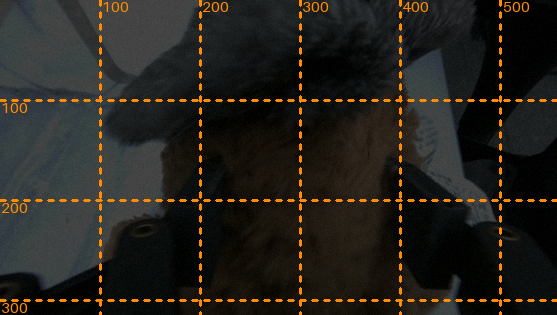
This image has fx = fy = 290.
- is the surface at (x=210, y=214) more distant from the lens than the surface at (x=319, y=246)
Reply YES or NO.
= NO
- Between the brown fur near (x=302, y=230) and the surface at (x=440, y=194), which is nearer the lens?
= surface at (x=440, y=194)
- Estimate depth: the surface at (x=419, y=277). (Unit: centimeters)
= 7.6
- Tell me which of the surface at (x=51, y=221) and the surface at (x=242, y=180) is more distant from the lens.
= surface at (x=51, y=221)
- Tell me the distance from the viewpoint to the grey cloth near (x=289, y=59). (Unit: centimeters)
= 8.6
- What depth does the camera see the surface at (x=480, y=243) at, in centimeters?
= 6.2
